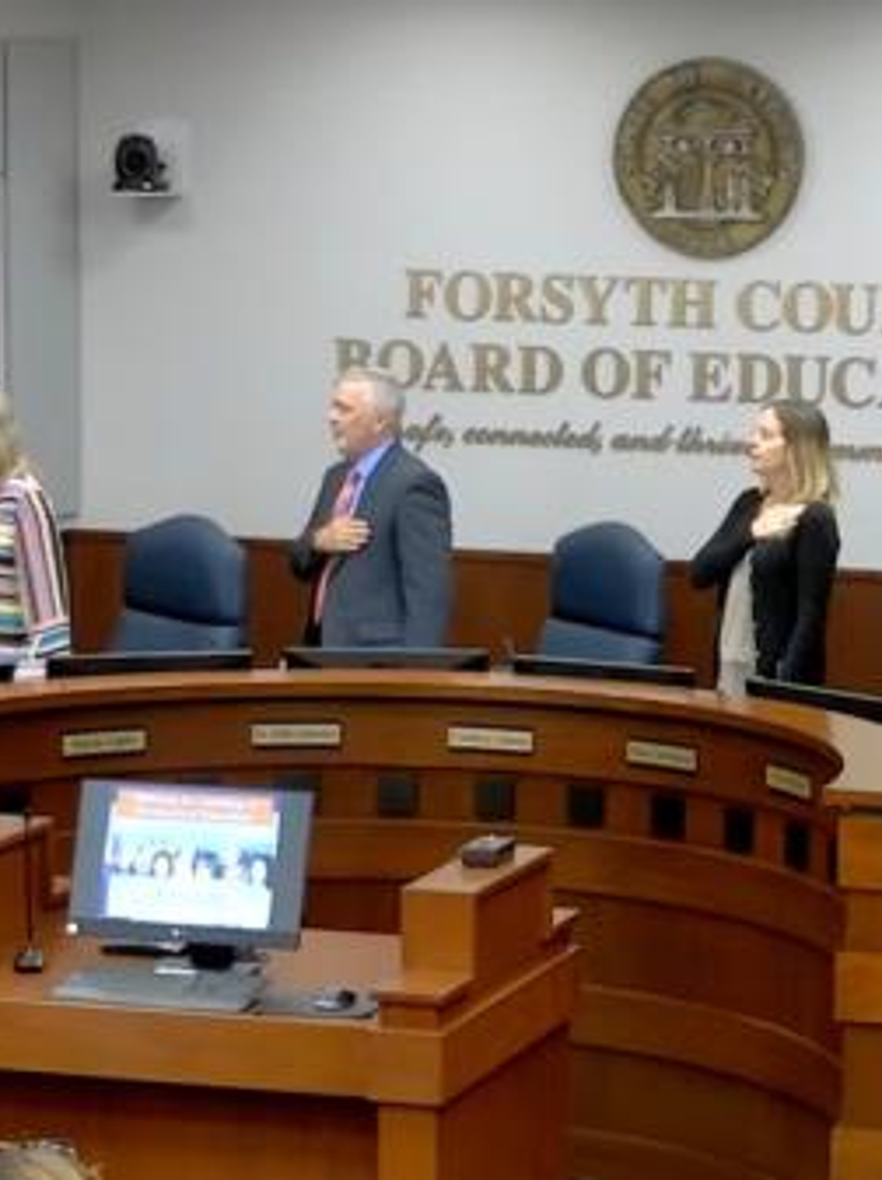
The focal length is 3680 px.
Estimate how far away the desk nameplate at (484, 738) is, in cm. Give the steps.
Edges: (446, 737), (534, 742)
Real size across the line of sight ≈ 20.8 cm
Size in the image = √((534 - 446)² + (742 - 737)²) = 88 px
Distance = focal length × real size / size in the image = 3680 × 20.8 / 88 = 869.8 cm
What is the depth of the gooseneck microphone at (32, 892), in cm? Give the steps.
Edges: (31, 813), (29, 974)
Real size across the line of sight ≈ 31.7 cm
Size in the image = √((31 - 29)² + (974 - 813)²) = 161 px
Distance = focal length × real size / size in the image = 3680 × 31.7 / 161 = 724.6 cm
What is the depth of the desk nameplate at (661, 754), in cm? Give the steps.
Edges: (624, 750), (698, 761)
Real size across the line of sight ≈ 16.9 cm
Size in the image = √((698 - 624)² + (761 - 750)²) = 75 px
Distance = focal length × real size / size in the image = 3680 × 16.9 / 75 = 829.2 cm
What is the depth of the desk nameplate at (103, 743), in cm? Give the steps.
Edges: (59, 746), (148, 740)
Real size across the line of sight ≈ 20.5 cm
Size in the image = √((148 - 59)² + (746 - 740)²) = 89 px
Distance = focal length × real size / size in the image = 3680 × 20.5 / 89 = 847.6 cm
